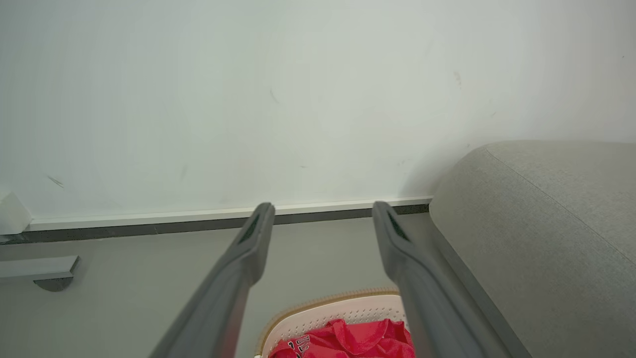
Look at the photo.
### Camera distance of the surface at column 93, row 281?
Approximately 20 inches

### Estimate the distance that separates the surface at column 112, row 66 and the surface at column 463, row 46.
Approximately 27 inches

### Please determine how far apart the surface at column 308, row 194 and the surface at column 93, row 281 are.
Approximately 21 inches

